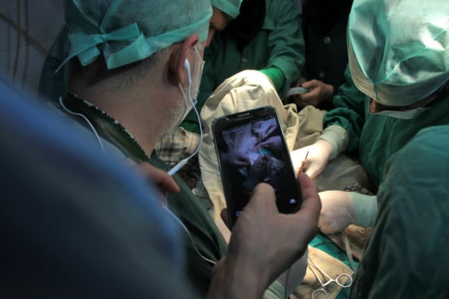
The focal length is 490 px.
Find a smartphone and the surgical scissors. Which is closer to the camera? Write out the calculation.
Smartphone: pixel (254, 158), depth ≈ 64.6 cm
Surgical scissors: pixel (322, 290), depth ≈ 73.9 cm
Compare the depths: 64.6 < 73.9
Answer: smartphone
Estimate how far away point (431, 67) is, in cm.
68.4
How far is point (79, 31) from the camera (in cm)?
62.7
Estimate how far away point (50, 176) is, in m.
0.321
